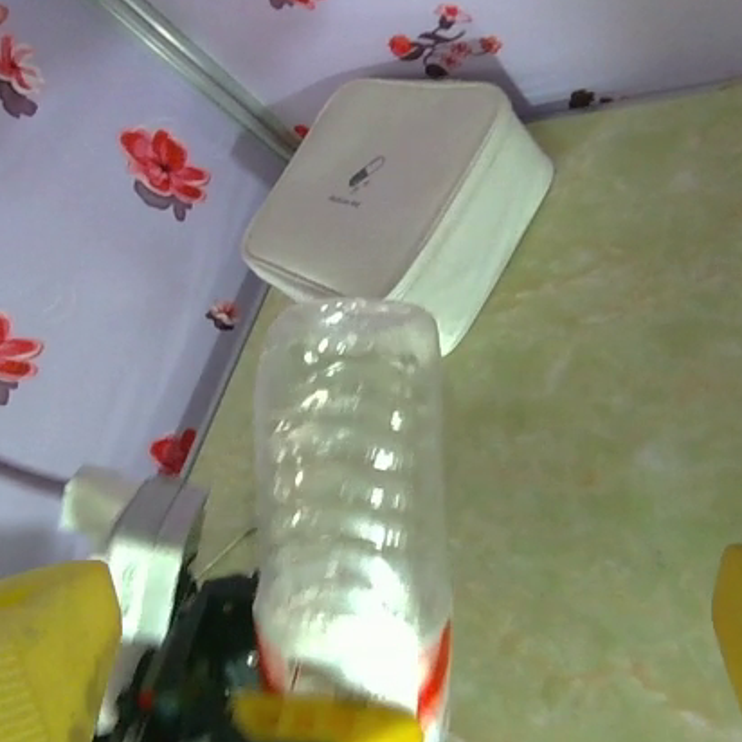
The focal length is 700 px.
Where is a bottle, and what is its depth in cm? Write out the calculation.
Location: (353, 595)
Edges: (352, 299), (352, 696)
Size in pixels = 696 - 299 = 397 px
Real size ~ 13.1 cm
Distance from the camera = focal length * real size / size in pixels = 700 * 13.1 / 397 = 23.1 cm
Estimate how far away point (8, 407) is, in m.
0.694
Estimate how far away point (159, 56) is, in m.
0.793
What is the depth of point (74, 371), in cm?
74.0
